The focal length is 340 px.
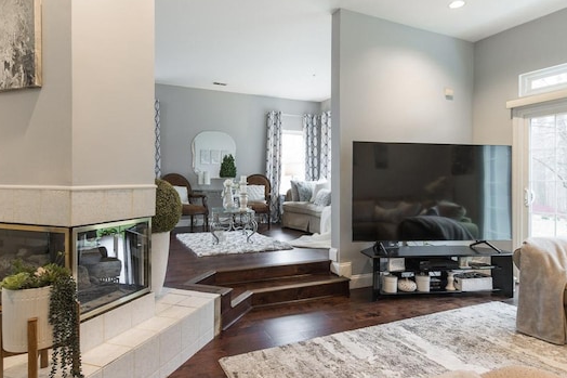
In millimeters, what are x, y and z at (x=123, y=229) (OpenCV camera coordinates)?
(-933, 234, 1965)

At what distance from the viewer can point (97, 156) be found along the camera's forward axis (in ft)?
5.77

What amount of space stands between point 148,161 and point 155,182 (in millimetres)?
337

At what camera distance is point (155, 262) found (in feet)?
7.60

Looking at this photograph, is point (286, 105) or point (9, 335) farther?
point (286, 105)

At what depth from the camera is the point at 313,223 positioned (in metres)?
5.77

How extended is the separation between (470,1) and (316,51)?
73.2 inches

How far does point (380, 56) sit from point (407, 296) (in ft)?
8.14

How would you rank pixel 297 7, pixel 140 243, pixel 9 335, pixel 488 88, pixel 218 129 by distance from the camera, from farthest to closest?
pixel 218 129, pixel 488 88, pixel 297 7, pixel 140 243, pixel 9 335

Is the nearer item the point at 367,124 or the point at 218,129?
the point at 367,124

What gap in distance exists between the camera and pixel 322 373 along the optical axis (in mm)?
1973

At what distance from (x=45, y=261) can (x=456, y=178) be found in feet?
11.3

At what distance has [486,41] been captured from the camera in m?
4.06

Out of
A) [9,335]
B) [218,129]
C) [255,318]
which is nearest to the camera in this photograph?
[9,335]

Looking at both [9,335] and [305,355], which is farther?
[305,355]

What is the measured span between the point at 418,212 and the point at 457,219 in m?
0.44

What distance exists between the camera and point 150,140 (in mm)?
2076

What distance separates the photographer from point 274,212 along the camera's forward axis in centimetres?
710

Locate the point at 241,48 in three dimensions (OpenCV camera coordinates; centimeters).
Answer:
(-55, -186, 444)

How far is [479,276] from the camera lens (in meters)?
3.36

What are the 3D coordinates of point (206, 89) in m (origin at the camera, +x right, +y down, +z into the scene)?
(-1.52, -1.96, 6.59)

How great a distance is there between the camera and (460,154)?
135 inches

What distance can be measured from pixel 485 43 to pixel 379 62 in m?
1.55
